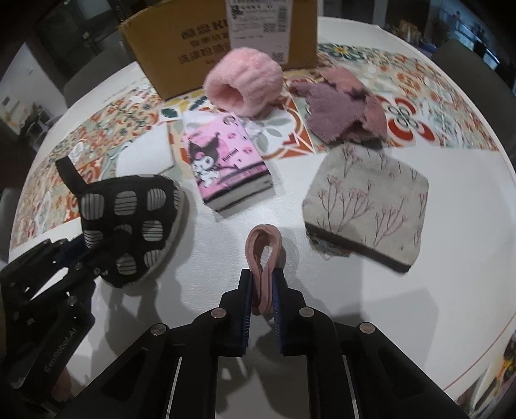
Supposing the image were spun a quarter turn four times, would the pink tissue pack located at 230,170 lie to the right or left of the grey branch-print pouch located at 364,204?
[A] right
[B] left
B

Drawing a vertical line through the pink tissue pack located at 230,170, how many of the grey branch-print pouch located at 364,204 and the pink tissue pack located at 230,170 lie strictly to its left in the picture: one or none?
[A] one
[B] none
B

